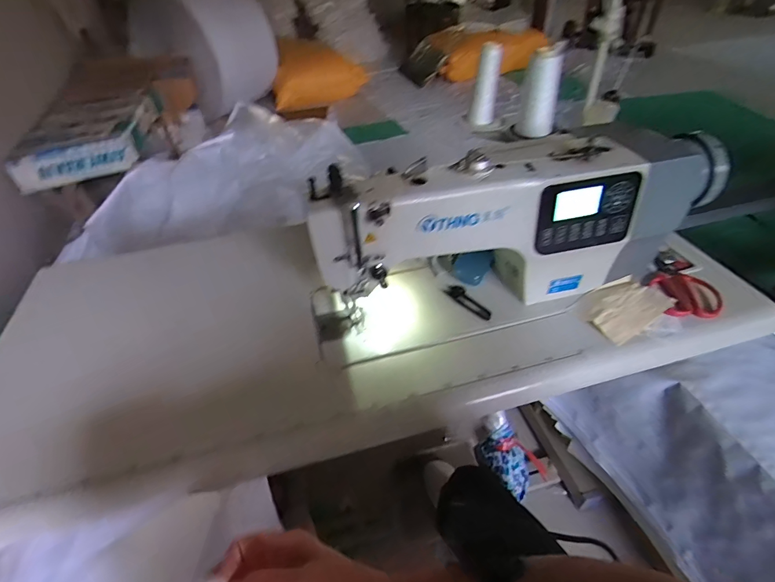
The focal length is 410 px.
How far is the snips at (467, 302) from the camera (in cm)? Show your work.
Endpoints: (449, 285), (490, 319)
Physical size ~ 8.9 cm
Size in pixels = sqrt((490 - 449)**2 + (319 - 285)**2) = 53 px
Depth = focal length * physical size / size in pixels = 410 * 8.9 / 53 = 68.8 cm
